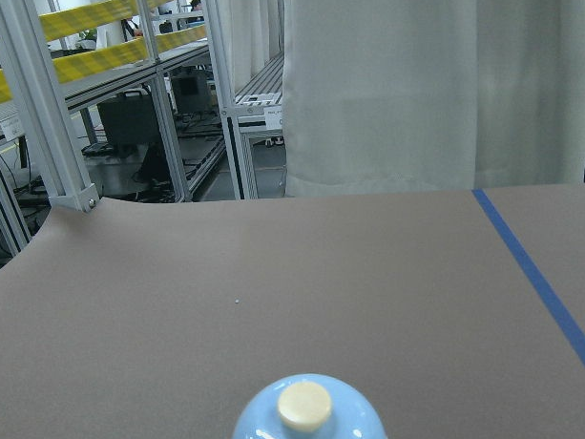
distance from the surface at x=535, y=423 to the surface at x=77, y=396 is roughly 9 in
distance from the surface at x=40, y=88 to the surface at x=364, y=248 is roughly 12 in
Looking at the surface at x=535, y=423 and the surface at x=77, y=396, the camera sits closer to the surface at x=535, y=423.
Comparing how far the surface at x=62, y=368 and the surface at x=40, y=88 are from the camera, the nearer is the surface at x=62, y=368.
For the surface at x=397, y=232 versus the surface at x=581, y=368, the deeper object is the surface at x=397, y=232.
